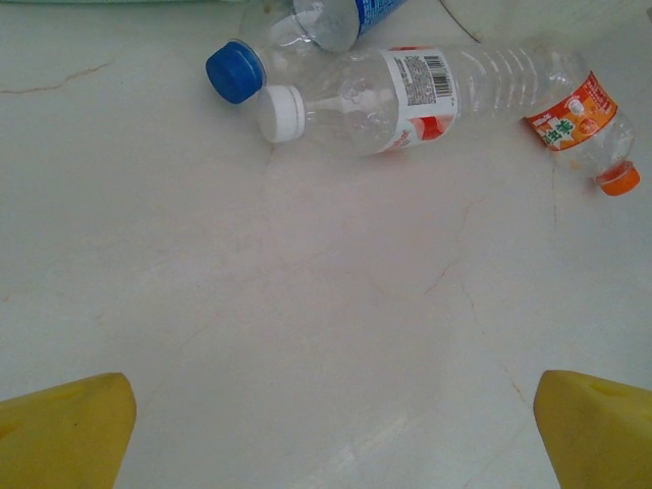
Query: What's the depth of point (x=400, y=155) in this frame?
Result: About 0.302 m
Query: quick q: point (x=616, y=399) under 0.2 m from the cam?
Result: Yes
